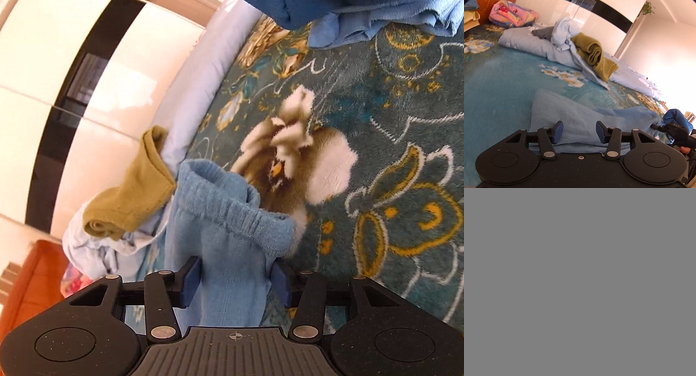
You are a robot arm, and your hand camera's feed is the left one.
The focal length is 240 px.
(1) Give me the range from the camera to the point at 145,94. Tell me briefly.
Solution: The camera sees the point at 145,94 at a depth of 164cm.
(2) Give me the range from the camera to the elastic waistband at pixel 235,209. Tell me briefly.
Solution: The camera sees the elastic waistband at pixel 235,209 at a depth of 12cm.
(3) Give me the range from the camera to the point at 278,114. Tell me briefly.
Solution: The camera sees the point at 278,114 at a depth of 23cm.
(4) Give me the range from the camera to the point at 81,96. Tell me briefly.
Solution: The camera sees the point at 81,96 at a depth of 146cm.
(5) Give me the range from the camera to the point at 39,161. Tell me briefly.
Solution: The camera sees the point at 39,161 at a depth of 147cm.
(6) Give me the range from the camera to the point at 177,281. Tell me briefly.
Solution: The camera sees the point at 177,281 at a depth of 9cm.
